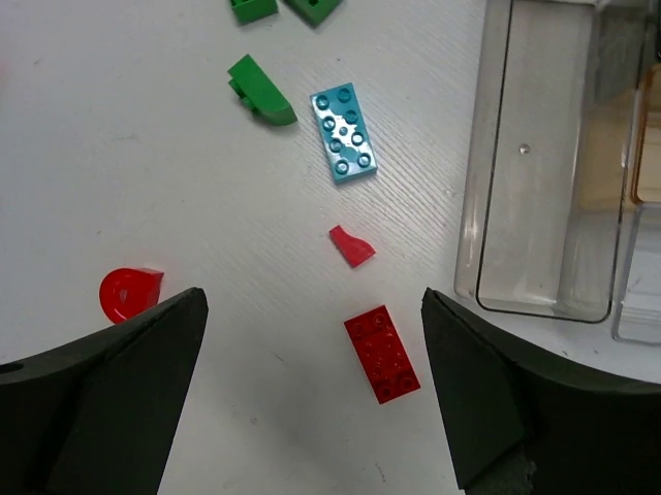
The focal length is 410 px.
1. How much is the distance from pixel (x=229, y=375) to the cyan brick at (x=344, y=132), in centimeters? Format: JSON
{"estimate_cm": 19.9}
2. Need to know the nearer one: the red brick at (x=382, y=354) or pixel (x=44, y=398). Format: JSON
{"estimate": "pixel (x=44, y=398)"}
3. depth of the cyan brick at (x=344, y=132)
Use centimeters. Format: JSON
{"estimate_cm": 28.1}
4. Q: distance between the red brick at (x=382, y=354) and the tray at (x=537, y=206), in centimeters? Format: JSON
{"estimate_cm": 15.5}
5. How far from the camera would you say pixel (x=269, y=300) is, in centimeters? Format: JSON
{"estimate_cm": 30.5}
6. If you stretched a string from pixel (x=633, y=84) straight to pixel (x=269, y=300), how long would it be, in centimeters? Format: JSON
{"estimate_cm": 27.1}
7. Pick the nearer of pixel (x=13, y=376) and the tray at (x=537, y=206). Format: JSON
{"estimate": "pixel (x=13, y=376)"}
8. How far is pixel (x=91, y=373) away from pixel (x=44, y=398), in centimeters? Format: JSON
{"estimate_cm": 1.3}
